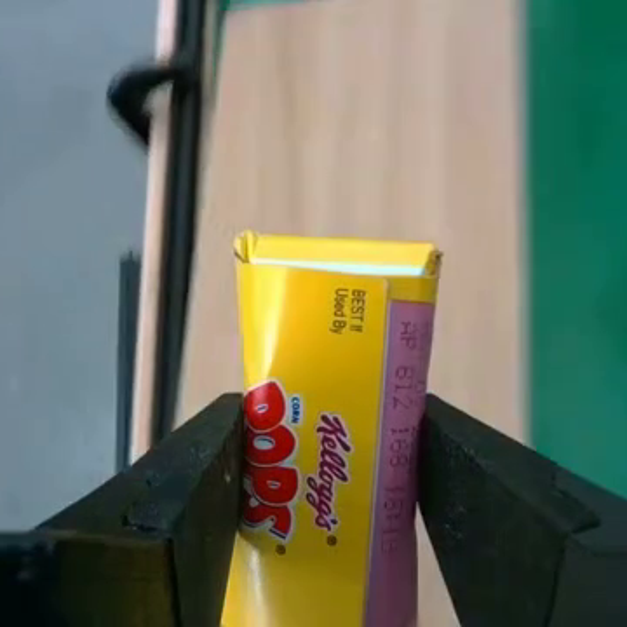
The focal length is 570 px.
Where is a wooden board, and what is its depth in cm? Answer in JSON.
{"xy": [366, 138], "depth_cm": 35.0}
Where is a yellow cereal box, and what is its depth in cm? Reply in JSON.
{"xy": [335, 295], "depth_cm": 8.7}
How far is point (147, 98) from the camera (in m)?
0.43
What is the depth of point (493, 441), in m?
0.08
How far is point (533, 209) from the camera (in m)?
0.36
